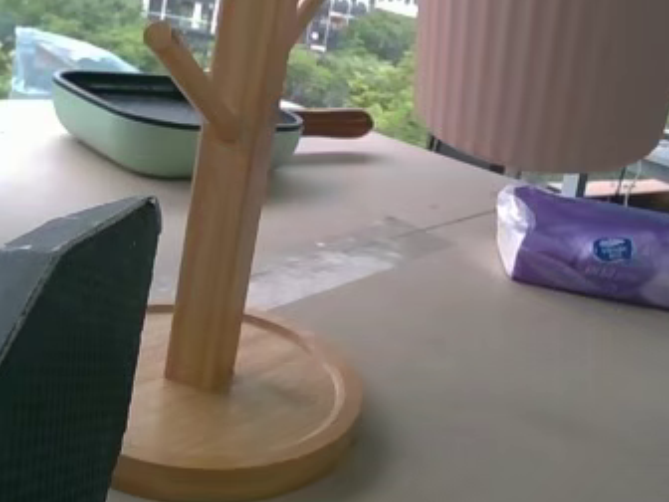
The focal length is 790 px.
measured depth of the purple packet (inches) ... 21
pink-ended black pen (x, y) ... not in the image
